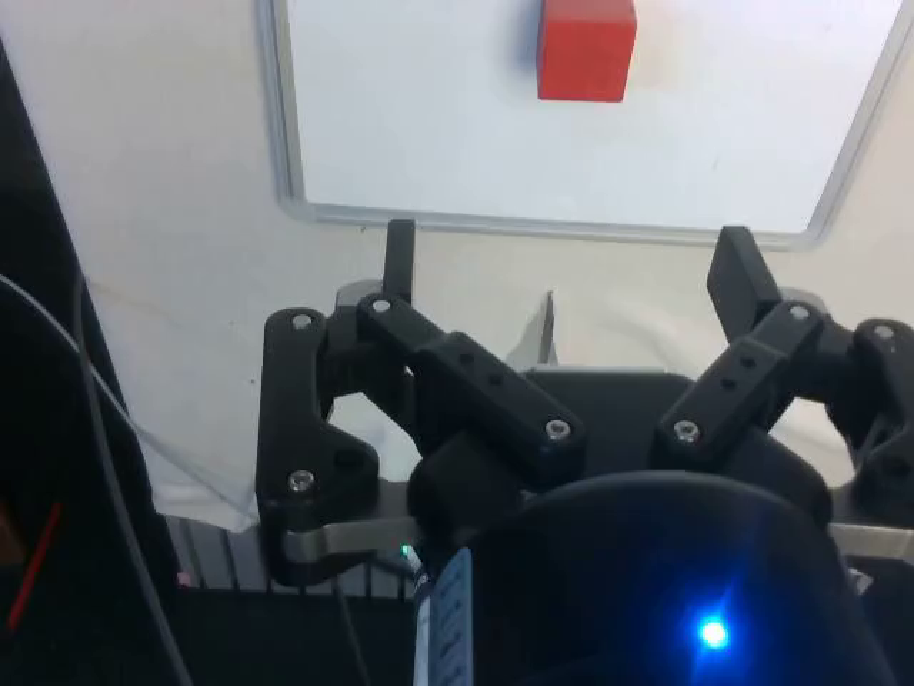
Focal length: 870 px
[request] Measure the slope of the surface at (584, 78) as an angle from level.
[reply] 7°
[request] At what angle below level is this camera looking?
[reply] 45°
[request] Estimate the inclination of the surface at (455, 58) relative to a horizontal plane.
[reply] 0°
